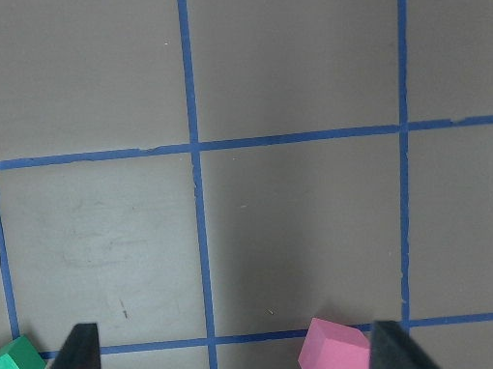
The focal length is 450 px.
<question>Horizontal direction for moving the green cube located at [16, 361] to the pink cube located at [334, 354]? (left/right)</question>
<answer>right</answer>
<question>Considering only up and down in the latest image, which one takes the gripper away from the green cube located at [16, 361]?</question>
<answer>up</answer>
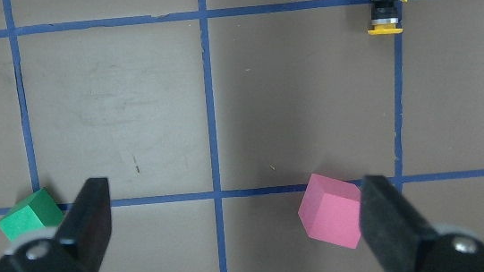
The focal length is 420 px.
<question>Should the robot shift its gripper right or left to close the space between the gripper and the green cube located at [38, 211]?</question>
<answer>left</answer>
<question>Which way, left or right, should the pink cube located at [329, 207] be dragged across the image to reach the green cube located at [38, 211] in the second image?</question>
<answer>left</answer>
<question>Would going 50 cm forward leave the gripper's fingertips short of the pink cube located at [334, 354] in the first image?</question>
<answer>no</answer>
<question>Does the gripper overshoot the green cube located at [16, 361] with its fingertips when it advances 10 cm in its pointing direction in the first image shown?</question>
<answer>no</answer>
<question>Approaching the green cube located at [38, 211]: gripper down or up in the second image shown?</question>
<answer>down</answer>
